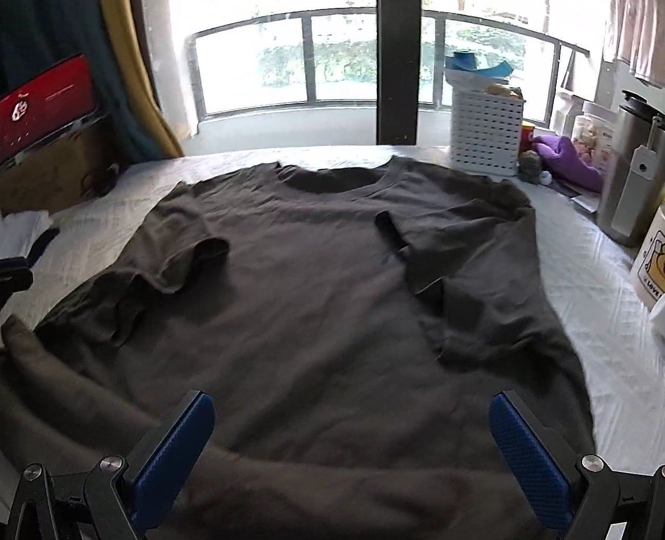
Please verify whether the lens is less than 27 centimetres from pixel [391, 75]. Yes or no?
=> No
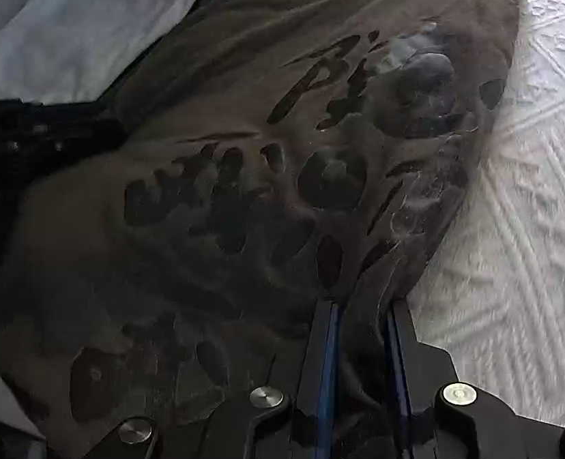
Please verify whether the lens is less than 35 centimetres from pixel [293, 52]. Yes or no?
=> Yes
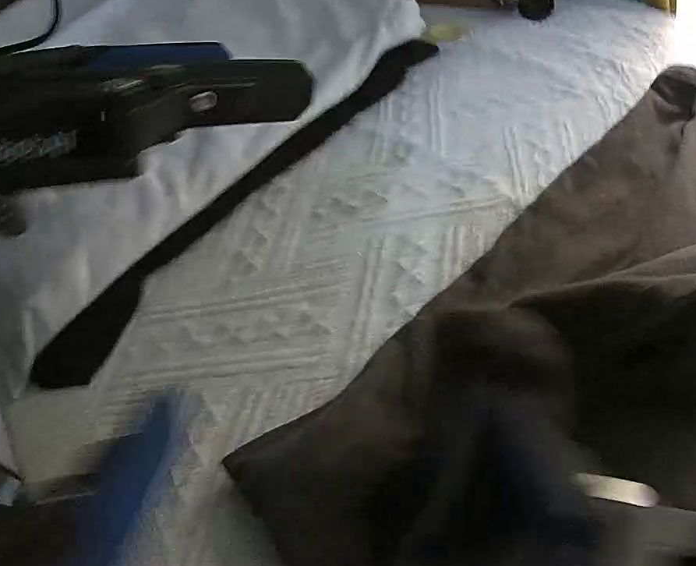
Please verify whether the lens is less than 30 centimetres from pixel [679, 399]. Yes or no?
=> Yes
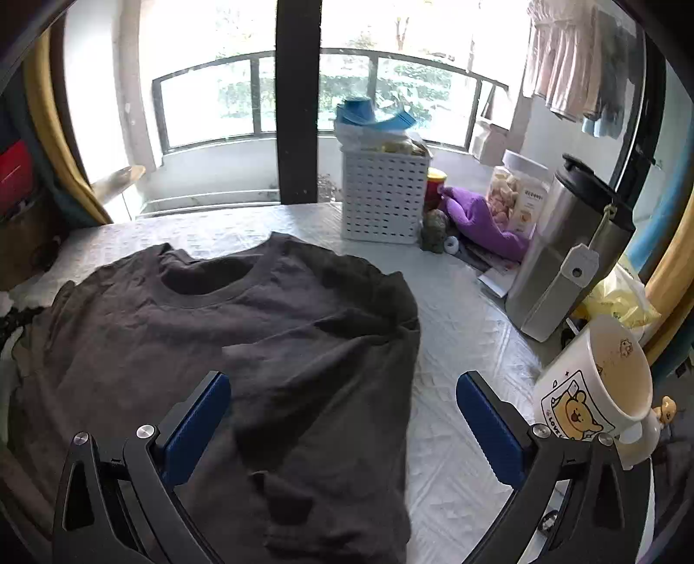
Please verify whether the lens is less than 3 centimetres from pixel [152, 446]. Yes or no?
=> No
